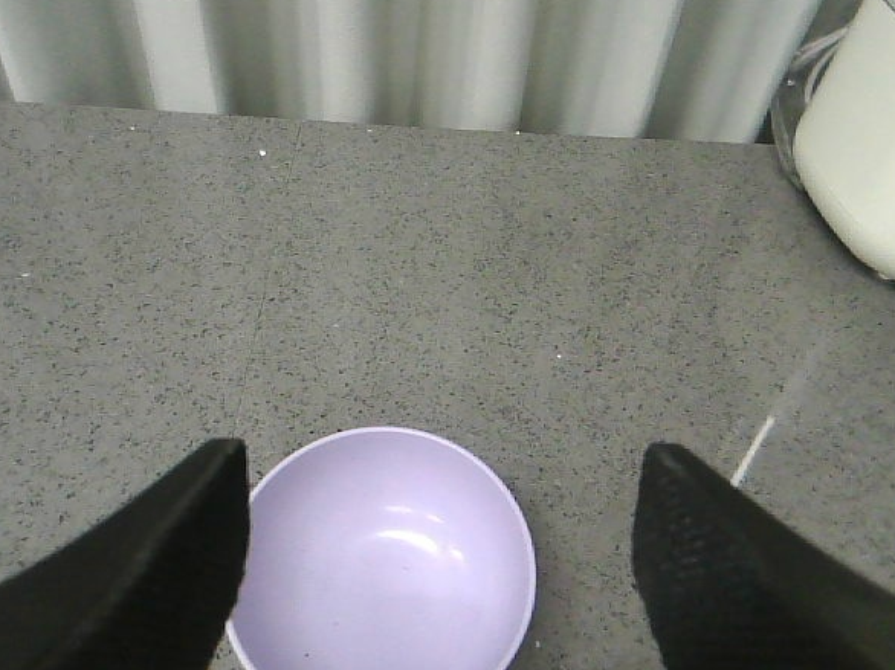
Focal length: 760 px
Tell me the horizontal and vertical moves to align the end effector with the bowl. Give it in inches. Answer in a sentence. You'd go 1.0in to the left and 7.3in down.
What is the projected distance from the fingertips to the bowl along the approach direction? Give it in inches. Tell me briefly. About 7.7in.
